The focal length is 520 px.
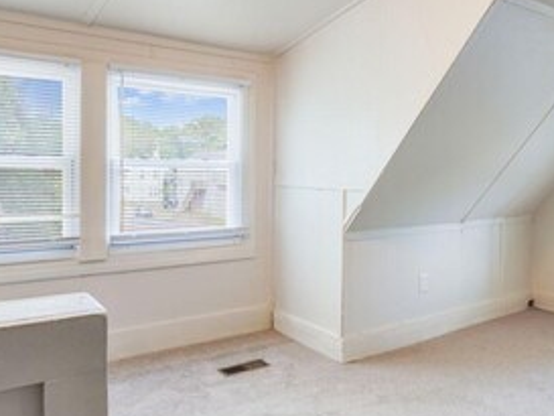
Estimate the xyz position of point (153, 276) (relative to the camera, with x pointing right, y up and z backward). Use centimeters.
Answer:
(-76, -44, -351)

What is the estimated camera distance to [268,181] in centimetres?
387

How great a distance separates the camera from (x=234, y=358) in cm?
334

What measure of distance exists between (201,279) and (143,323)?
0.46 metres

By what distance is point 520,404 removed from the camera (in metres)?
2.51

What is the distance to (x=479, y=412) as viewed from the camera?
2.46 m

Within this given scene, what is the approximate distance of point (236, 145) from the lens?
147 inches

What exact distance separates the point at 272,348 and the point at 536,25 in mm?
2497

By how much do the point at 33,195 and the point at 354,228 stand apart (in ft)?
6.09

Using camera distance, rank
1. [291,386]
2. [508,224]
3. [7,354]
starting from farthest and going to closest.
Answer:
[508,224] → [291,386] → [7,354]

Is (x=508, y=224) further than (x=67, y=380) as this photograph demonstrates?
Yes

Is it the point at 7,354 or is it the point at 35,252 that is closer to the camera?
the point at 7,354

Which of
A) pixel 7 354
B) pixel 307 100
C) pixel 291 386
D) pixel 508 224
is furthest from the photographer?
pixel 508 224

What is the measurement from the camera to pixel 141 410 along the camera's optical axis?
2667mm

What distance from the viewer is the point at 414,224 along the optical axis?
348 centimetres

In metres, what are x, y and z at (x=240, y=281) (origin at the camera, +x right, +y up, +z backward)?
(-0.23, -0.52, -3.81)

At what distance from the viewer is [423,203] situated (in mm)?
3299

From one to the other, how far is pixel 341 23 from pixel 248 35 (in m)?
0.63

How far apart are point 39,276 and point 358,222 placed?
1.85 metres

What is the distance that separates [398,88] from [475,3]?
1.96 ft

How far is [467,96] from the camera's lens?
266 centimetres

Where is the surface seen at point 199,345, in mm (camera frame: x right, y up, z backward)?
(-480, -912, -3583)
